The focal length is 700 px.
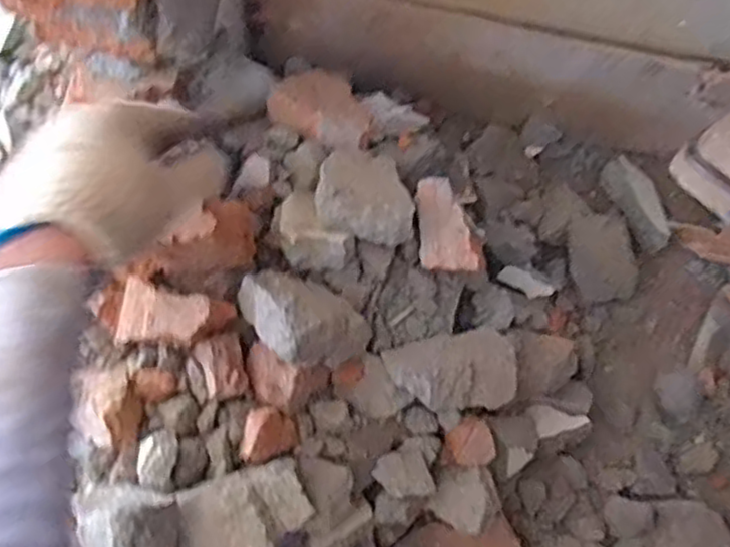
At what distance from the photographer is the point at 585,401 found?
0.619 metres

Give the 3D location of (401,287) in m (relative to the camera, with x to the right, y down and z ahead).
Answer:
(0.028, 0.010, 0.540)

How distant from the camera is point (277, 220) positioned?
1.742 ft

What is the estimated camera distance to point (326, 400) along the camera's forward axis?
1.707ft

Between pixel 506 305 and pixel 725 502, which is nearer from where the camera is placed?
pixel 506 305

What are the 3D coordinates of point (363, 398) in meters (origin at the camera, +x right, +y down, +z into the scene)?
(-0.001, 0.094, 0.524)

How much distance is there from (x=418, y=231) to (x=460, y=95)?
20.0cm

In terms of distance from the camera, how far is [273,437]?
19.21 inches

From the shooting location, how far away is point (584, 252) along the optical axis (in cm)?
66.7

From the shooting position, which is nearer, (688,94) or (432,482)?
(432,482)

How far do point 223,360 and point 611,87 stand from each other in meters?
0.401

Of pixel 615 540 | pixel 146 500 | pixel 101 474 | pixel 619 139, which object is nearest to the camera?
pixel 146 500

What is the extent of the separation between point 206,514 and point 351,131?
11.91 inches

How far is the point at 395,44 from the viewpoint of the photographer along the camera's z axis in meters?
0.602

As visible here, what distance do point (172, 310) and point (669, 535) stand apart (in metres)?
0.462

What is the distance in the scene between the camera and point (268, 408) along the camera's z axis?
48.4 centimetres

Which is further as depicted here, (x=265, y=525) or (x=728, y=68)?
(x=728, y=68)

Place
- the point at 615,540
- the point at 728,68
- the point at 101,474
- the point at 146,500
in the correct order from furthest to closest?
the point at 615,540
the point at 728,68
the point at 101,474
the point at 146,500

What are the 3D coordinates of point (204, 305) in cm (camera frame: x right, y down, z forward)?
(-10.8, 2.1, 46.3)

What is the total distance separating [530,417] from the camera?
0.613 meters

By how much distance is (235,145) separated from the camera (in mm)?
578

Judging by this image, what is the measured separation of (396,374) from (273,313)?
0.108m

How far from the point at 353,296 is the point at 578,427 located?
0.766 feet
